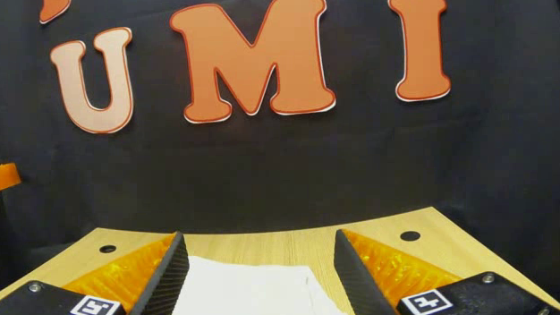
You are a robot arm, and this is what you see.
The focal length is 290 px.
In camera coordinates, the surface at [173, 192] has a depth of 0.726 m.
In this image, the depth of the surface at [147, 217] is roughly 0.758 m.
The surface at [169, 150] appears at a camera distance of 0.684 m.
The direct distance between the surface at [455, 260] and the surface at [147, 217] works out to 0.794 m.
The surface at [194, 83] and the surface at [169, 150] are 0.207 m apart.
